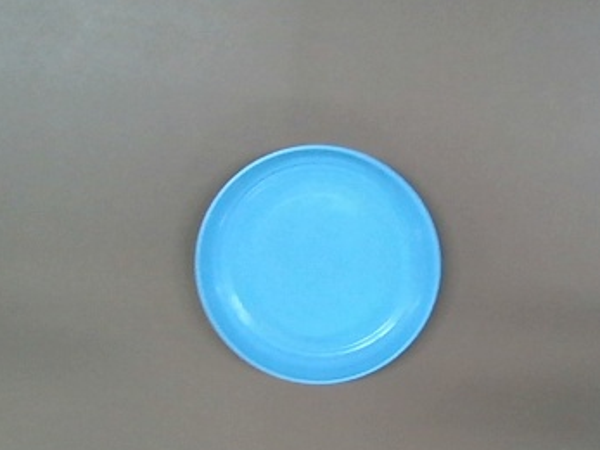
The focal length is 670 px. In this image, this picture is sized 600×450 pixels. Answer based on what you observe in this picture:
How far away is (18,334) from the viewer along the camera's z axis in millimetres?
605

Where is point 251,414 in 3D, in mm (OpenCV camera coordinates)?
(-43, 169, 596)

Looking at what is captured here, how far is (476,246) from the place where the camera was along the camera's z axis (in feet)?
1.827

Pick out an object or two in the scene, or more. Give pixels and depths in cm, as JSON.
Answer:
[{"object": "plate", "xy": [320, 263], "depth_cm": 56.8}]

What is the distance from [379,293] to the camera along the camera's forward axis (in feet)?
1.853

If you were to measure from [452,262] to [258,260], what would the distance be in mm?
164

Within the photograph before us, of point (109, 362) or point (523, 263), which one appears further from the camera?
point (109, 362)

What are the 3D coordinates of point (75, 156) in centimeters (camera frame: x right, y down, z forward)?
(-18.2, -5.5, 57.9)

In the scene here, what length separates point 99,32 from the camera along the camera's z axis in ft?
1.847

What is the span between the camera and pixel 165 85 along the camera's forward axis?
564 mm

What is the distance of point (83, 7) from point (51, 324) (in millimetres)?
263

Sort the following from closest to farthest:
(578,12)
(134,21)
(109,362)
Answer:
(578,12) < (134,21) < (109,362)

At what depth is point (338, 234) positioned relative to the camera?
564 mm

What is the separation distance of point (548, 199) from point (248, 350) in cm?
28.4

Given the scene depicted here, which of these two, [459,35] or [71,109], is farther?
[71,109]

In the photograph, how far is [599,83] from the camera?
530 millimetres

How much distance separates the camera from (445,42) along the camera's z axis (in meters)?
0.538

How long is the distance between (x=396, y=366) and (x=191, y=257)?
20.1cm
